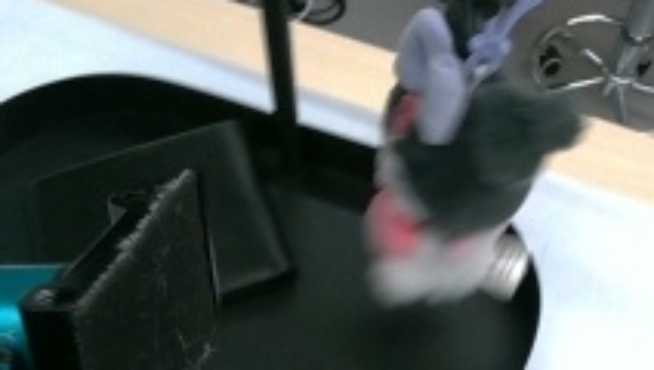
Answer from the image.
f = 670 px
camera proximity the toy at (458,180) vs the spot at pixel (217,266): The toy at (458,180).
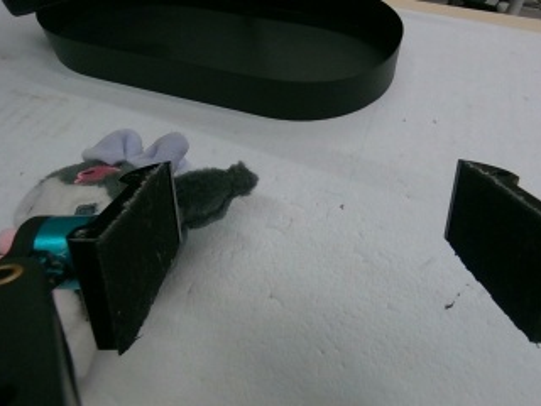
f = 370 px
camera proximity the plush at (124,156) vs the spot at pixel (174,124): The plush at (124,156).
